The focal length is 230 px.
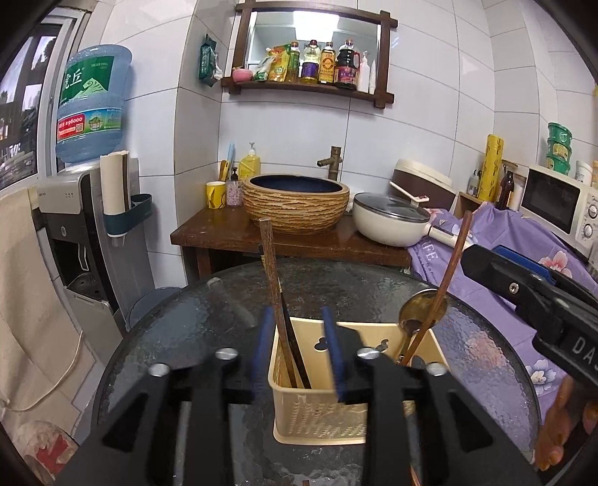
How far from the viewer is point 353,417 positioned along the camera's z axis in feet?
0.49

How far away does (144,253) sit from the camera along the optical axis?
2.471ft

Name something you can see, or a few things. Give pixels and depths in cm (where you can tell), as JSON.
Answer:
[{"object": "water dispenser", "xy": [89, 232]}, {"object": "cream utensil caddy", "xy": [317, 421], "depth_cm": 15.7}, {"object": "white lidded pot", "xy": [388, 221], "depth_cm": 65.2}, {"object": "microwave", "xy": [557, 205]}, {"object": "brown chopstick", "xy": [272, 284]}, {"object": "woven basin", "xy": [295, 202], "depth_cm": 64.9}]

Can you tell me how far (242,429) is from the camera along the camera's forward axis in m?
0.21

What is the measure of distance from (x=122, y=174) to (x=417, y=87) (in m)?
1.25

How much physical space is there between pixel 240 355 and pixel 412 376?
63mm

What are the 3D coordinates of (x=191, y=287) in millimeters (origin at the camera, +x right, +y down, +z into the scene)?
(-229, 77, 449)

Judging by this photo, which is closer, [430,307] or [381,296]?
[430,307]

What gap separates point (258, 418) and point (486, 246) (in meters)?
0.92

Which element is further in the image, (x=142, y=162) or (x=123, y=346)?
(x=142, y=162)

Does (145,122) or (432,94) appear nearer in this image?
(145,122)

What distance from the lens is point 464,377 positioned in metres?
0.28

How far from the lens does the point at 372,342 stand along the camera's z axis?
0.20 metres

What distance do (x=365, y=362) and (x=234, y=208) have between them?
0.93 metres

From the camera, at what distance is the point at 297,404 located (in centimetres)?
13.7

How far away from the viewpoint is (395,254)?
688 mm

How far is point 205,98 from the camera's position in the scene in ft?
2.33

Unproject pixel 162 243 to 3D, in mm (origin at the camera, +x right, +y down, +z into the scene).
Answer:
(-513, -28, 756)
